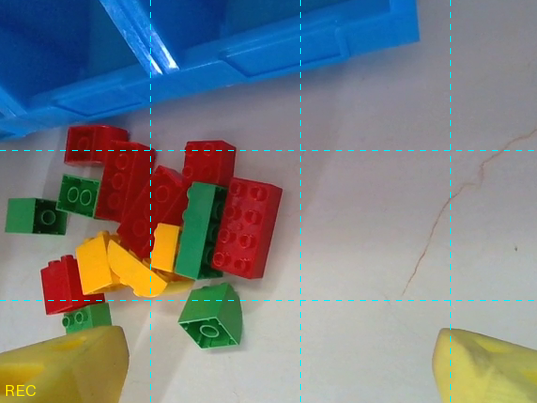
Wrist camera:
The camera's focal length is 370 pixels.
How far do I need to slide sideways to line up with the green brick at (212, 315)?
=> Left by 4.3 centimeters.
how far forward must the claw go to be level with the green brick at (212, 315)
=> ~11.1 centimeters.
